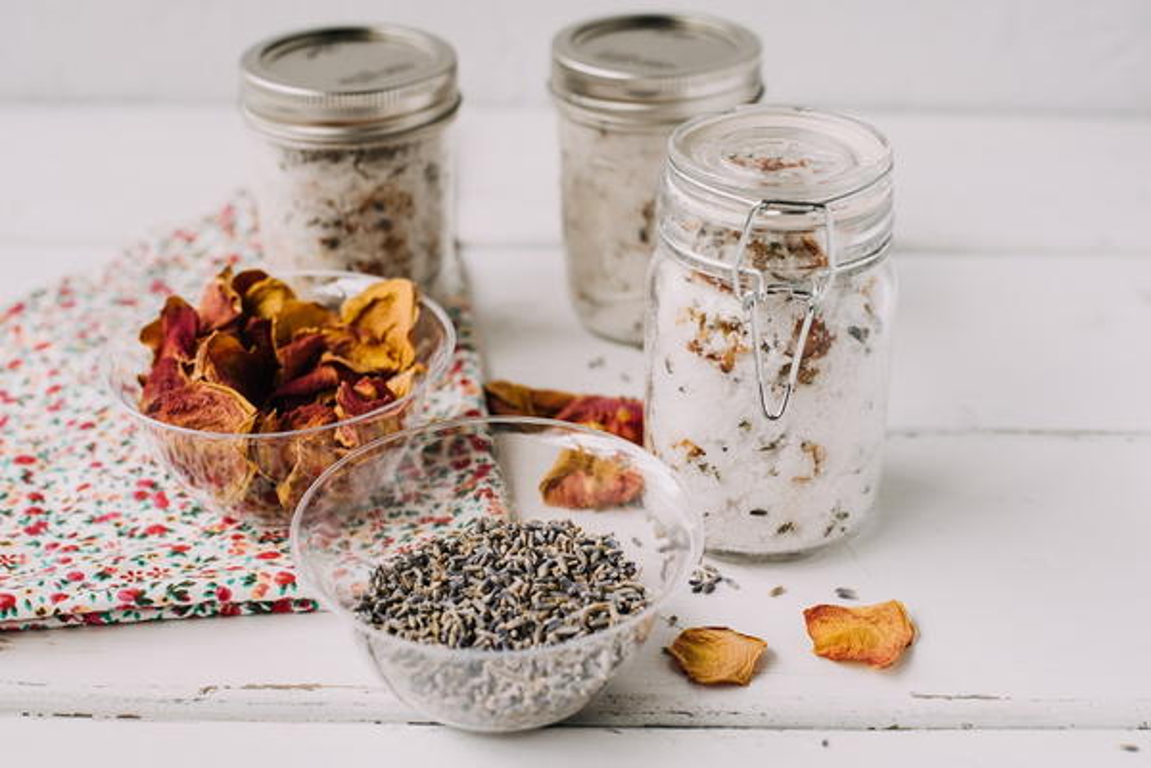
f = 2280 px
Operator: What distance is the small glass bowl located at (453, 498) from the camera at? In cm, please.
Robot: 69.1 centimeters
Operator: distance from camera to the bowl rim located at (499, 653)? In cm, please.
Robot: 58.0 centimeters
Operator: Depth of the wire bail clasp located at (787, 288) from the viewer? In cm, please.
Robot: 63.5 centimeters
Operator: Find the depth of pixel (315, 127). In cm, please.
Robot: 75.6 centimeters
